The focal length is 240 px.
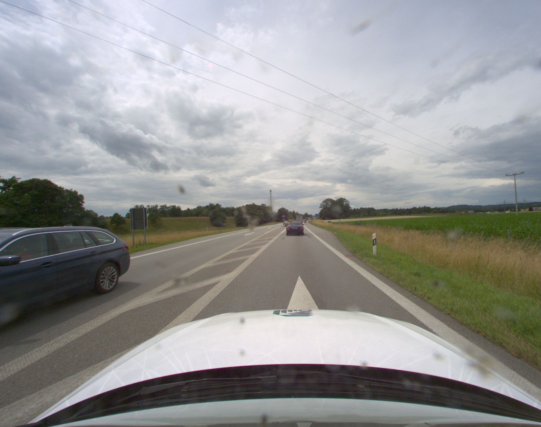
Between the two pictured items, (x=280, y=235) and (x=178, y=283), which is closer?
(x=178, y=283)

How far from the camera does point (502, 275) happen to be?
5367mm

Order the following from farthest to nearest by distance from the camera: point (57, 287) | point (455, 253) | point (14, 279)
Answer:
point (455, 253) → point (57, 287) → point (14, 279)

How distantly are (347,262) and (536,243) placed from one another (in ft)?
25.7

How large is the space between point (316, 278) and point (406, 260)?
12.5 ft

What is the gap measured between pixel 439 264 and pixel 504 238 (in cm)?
672

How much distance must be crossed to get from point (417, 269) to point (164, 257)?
9.70m

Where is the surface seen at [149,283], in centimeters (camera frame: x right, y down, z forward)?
(-299, 173, 621)

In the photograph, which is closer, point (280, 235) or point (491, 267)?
point (491, 267)

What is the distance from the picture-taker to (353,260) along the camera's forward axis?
8.53m

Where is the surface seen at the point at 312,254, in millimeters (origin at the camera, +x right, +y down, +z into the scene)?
(1881, 1794, 10403)

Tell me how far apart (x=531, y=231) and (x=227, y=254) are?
54.2 ft

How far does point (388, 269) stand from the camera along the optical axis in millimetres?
6413

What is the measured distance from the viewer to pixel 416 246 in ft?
35.0

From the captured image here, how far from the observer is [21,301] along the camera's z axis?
3.87 m

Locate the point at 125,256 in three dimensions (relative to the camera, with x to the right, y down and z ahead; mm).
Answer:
(-3589, 1066, 6301)

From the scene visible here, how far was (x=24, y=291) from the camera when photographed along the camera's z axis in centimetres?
394

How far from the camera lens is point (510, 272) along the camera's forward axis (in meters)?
5.10

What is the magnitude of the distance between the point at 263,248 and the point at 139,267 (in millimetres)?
7063

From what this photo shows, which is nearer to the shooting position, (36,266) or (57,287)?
(36,266)

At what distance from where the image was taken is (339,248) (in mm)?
12209

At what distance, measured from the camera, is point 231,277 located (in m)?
6.43

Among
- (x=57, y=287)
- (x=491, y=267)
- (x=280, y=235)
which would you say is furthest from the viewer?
(x=280, y=235)
